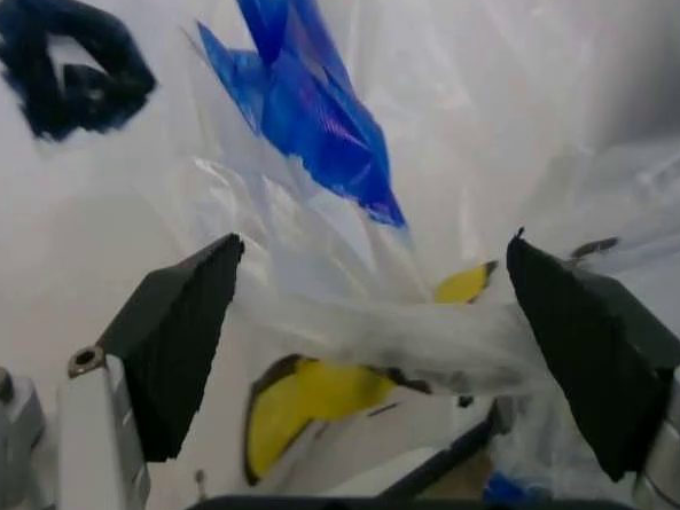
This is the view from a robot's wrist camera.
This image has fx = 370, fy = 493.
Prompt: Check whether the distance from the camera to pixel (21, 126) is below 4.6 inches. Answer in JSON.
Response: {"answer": false}

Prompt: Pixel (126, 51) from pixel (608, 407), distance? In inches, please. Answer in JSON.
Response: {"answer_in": 8.9}

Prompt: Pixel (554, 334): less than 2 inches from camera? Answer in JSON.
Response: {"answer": false}

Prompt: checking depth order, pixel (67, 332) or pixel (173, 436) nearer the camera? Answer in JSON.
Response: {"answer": "pixel (173, 436)"}

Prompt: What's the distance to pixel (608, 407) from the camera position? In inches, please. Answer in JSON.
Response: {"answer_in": 3.4}

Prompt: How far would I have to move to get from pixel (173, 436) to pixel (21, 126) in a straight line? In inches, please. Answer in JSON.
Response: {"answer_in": 6.4}

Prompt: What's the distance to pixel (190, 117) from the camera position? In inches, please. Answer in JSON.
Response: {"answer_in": 8.4}

